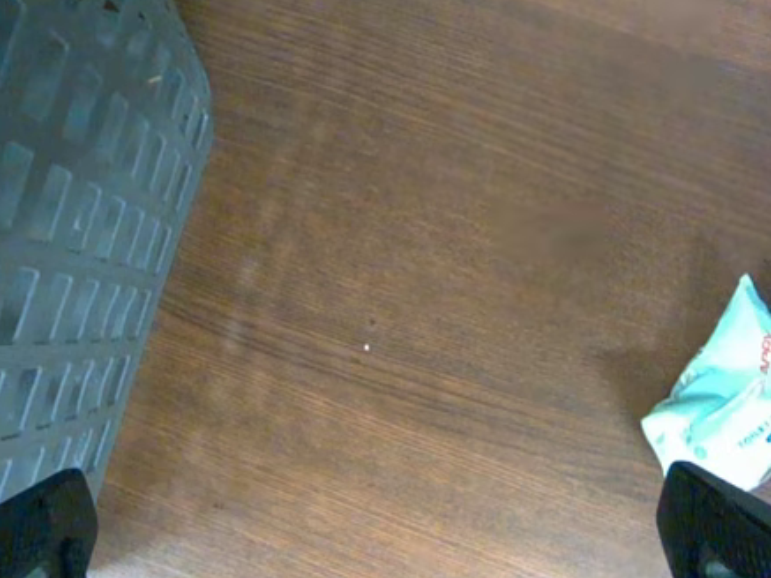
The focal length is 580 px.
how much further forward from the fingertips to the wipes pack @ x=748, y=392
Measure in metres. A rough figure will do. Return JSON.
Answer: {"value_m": 0.18}
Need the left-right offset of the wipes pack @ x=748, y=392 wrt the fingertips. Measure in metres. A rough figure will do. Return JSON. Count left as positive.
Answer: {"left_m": -0.20}
